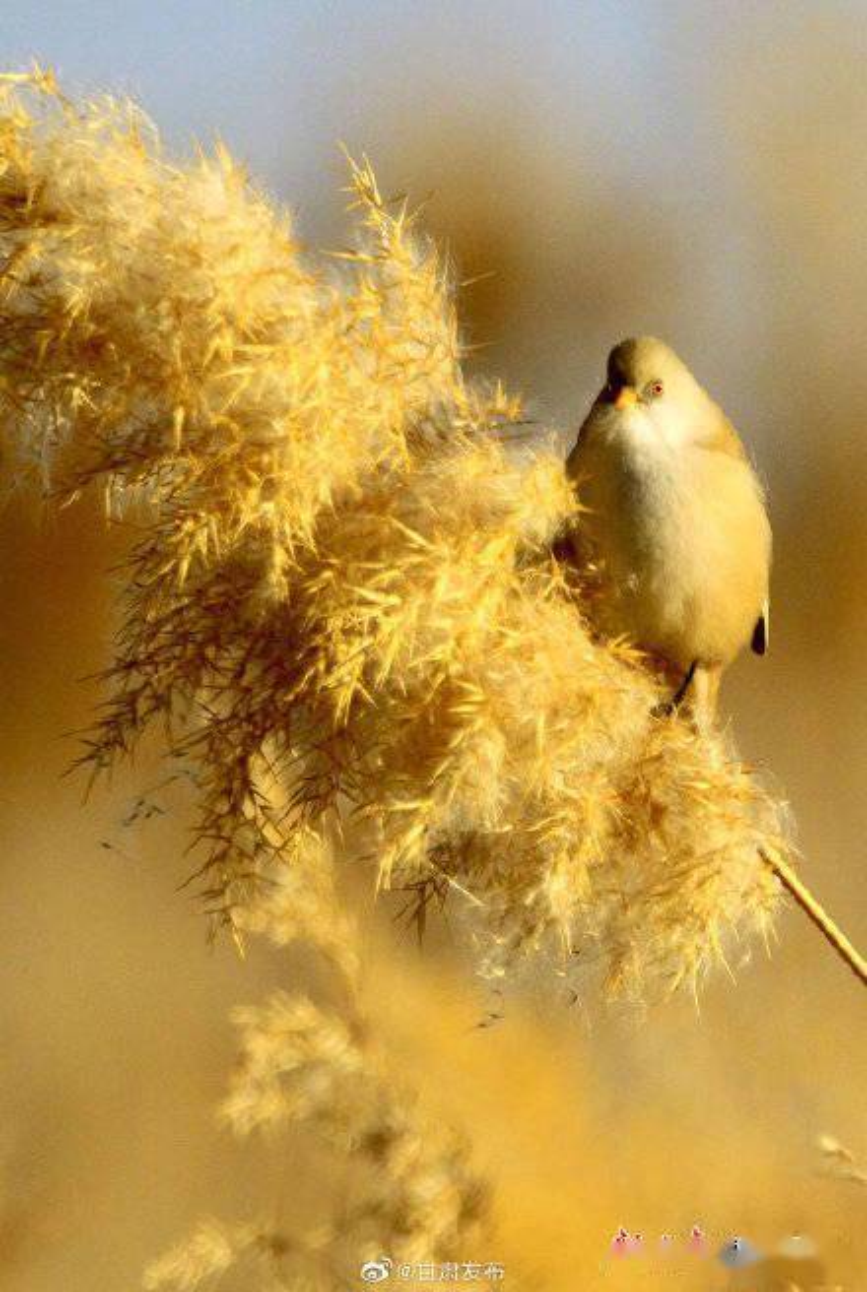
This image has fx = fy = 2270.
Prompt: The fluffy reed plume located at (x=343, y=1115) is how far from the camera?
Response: The camera is 28.1 in from the fluffy reed plume located at (x=343, y=1115).

